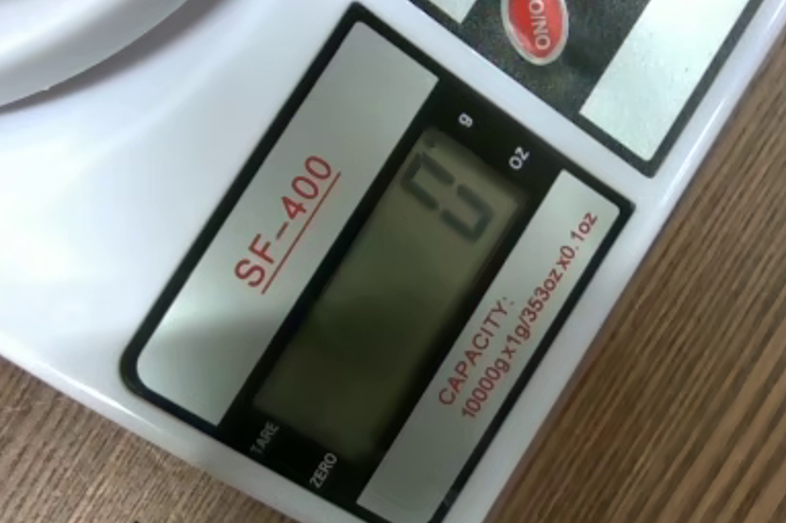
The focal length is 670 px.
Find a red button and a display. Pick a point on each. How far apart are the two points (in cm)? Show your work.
Red button: at (534, 7), depth ≈ 10.7 cm
Display: at (341, 384), depth ≈ 10.5 cm
Difference across the image ≈ 6.8 cm
Depth difference = 10.7 − 10.5 = 0.2 cm
Distance = √(difference across the image² + depth difference²) = √(6.8² + 0.2²) = 6.8 cm
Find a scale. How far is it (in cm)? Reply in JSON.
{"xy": [296, 234], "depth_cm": 10.2}
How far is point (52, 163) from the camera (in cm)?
9.6
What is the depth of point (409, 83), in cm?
10.4
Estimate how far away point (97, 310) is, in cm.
9.8
